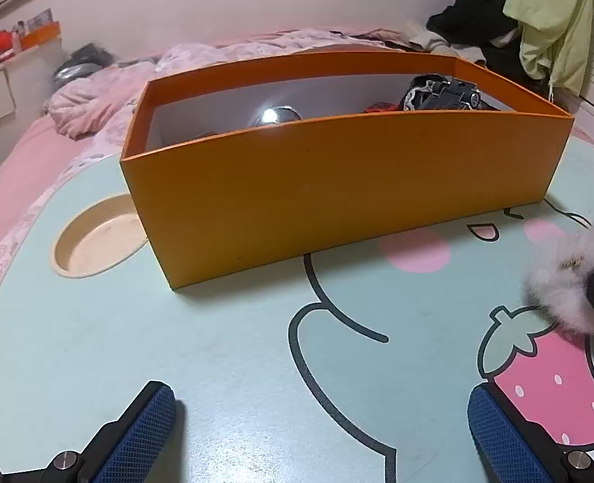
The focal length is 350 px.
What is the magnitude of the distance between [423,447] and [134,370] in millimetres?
109

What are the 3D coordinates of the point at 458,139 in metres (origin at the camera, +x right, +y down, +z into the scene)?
(0.072, -0.048, 0.140)

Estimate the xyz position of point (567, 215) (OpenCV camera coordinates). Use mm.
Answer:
(188, -25, 189)

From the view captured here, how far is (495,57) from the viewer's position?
979 millimetres

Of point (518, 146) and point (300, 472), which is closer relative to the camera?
point (300, 472)

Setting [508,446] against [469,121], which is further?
[469,121]

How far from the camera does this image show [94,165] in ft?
0.854

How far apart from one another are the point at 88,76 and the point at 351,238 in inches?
54.28

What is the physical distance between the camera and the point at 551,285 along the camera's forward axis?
0.125m

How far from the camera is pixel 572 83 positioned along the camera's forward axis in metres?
0.757

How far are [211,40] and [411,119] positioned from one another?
137.6cm

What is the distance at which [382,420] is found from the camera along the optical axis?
10.1 centimetres

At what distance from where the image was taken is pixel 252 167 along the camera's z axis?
0.123m

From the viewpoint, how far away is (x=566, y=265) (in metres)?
0.121

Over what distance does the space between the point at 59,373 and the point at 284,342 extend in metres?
0.101

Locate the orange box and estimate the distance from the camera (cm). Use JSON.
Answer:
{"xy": [341, 185], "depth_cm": 14.1}

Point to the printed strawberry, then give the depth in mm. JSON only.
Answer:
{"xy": [557, 387], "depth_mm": 100}

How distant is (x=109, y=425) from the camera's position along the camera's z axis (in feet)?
0.248

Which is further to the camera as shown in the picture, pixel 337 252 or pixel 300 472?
pixel 337 252
